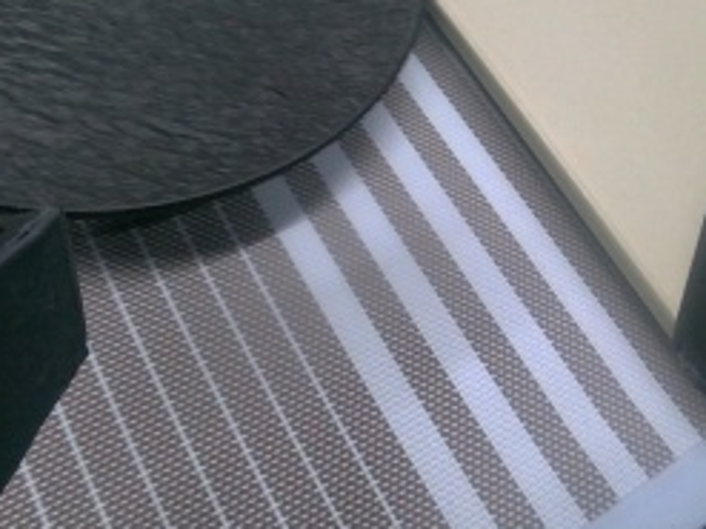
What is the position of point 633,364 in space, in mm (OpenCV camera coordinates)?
(86, 31, 190)

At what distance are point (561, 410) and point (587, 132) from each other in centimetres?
9.9

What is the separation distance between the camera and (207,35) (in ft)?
0.683

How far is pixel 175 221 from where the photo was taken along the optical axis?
0.621 feet

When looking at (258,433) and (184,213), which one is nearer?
(258,433)

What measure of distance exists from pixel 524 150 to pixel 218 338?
0.124 metres

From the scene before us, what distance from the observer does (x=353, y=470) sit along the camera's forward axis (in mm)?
165

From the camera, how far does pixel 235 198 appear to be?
0.195 m

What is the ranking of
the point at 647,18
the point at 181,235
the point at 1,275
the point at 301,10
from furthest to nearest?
the point at 647,18
the point at 301,10
the point at 181,235
the point at 1,275

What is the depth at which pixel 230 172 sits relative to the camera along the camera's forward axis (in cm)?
17.6

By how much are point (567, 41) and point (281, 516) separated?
19.7 cm

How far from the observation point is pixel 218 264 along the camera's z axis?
0.185 m

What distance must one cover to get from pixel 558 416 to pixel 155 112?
0.151 m

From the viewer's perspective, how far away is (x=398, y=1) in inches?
8.33

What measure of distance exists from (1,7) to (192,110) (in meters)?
0.077

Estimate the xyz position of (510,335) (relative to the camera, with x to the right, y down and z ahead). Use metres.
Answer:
(0.048, 0.022, 0.188)

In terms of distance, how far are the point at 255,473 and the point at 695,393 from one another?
0.135 m

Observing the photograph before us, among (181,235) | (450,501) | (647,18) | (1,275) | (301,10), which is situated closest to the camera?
(1,275)

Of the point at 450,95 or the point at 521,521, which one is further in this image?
the point at 450,95

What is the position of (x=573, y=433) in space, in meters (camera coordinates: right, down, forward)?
(0.064, 0.049, 0.178)

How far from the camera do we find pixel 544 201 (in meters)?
0.211

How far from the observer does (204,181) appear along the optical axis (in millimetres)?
174
